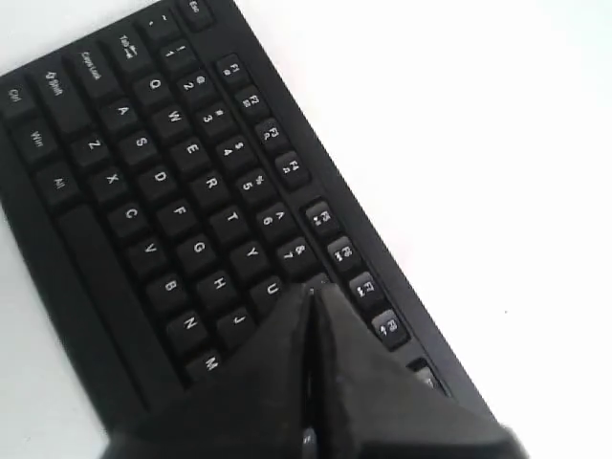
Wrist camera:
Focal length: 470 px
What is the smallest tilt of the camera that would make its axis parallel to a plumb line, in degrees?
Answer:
~12 degrees
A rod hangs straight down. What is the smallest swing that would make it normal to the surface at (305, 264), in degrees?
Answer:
~8 degrees
